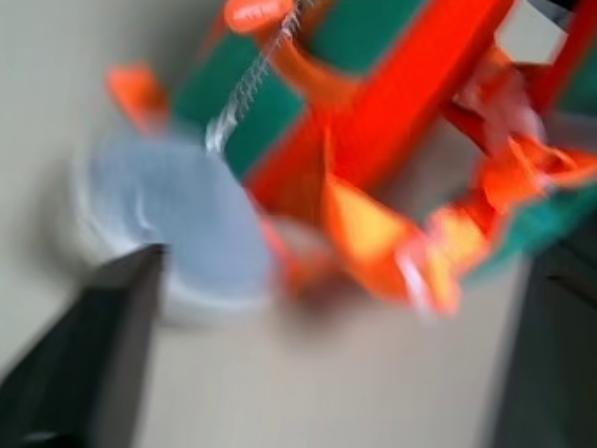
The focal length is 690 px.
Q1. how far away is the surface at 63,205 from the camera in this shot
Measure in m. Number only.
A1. 0.322

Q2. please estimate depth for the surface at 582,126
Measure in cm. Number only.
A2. 29.9

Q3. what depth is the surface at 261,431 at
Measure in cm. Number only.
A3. 31.7

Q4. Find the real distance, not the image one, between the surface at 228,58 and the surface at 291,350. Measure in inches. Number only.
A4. 5.6

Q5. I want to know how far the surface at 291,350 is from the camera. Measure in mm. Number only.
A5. 343

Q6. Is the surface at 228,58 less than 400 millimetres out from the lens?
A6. yep

